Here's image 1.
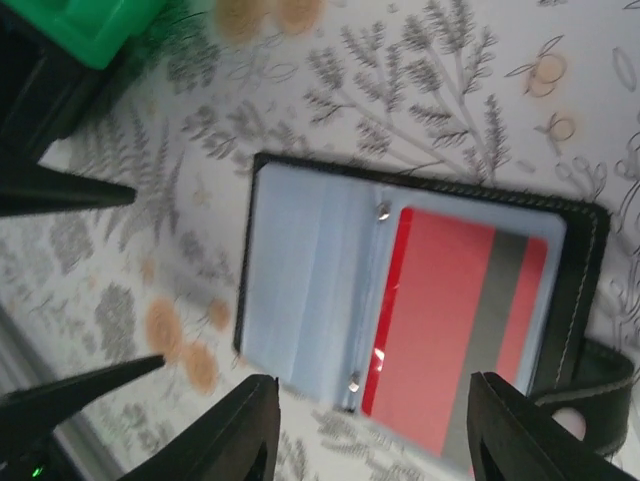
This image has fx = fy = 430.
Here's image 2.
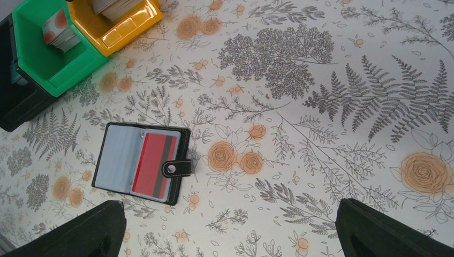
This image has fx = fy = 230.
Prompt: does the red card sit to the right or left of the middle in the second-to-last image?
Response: right

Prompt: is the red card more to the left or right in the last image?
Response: left

